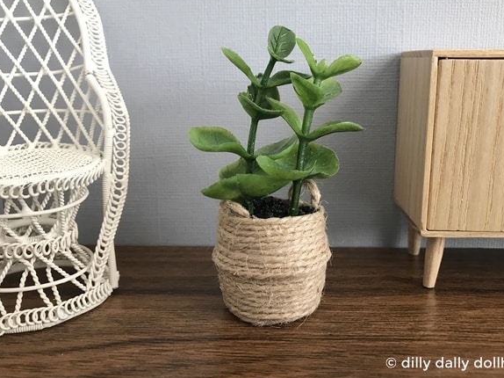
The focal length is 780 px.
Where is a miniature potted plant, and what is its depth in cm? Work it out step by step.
Position in the image: (262, 221)
Edges: (262, 323), (289, 31)
Apparent span = √((289 - 262)² + (323 - 31)²) = 293 px
Actual span ≈ 5.4 cm
Distance = focal length · actual span / apparent span = 780 · 5.4 / 293 = 14.4 cm
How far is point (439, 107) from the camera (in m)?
0.149
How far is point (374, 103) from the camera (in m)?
0.177
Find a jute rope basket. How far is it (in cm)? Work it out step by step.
Position in the image: (272, 262)
Edges: (251, 322), (309, 181)
Apparent span = √((309 - 251)² + (322 - 181)²) = 152 px
Actual span ≈ 2.8 cm
Distance = focal length · actual span / apparent span = 780 · 2.8 / 152 = 14.4 cm
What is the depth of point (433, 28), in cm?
17.3
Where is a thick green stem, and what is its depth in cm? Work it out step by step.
Position in the image: (255, 123)
Edges: (248, 211), (271, 56)
Apparent span = √((271 - 248)² + (211 - 56)²) = 157 px
Actual span ≈ 2.9 cm
Distance = focal length · actual span / apparent span = 780 · 2.9 / 157 = 14.4 cm
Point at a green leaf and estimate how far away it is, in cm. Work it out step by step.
Position in the image: (243, 187)
Edges: (201, 192), (288, 182)
Apparent span = √((288 - 201)² + (192 - 182)²) = 88 px
Actual span ≈ 1.6 cm
Distance = focal length · actual span / apparent span = 780 · 1.6 / 88 = 14.2 cm
